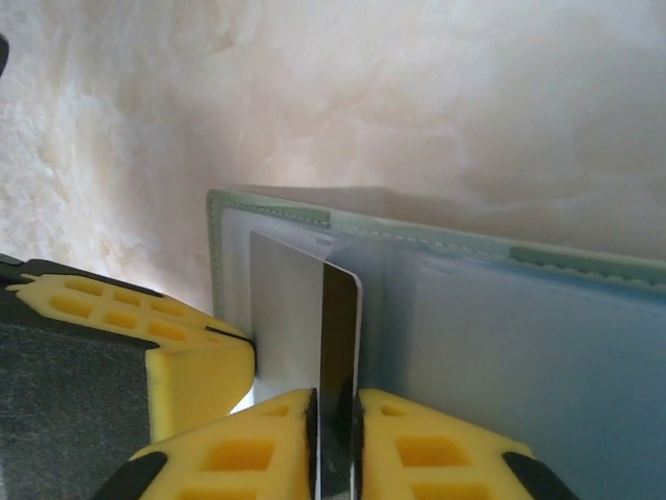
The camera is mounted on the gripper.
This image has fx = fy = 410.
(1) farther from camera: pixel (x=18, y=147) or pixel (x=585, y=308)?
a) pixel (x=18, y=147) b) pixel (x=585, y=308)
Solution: a)
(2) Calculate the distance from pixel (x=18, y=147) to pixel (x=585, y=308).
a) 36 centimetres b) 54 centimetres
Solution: a)
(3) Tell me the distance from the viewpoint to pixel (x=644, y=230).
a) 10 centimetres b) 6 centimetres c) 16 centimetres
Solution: b)
